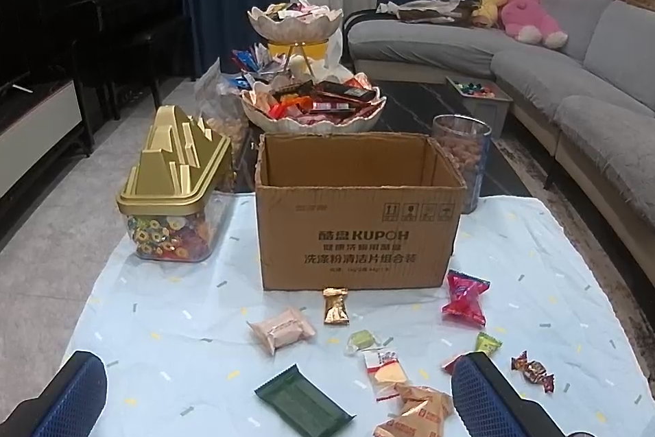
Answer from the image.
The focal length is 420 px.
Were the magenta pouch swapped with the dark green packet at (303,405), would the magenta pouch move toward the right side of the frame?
No
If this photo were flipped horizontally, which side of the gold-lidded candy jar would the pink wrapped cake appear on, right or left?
Left
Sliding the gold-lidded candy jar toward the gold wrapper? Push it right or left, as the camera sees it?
Right
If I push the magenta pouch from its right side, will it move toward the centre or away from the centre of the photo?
Toward the centre
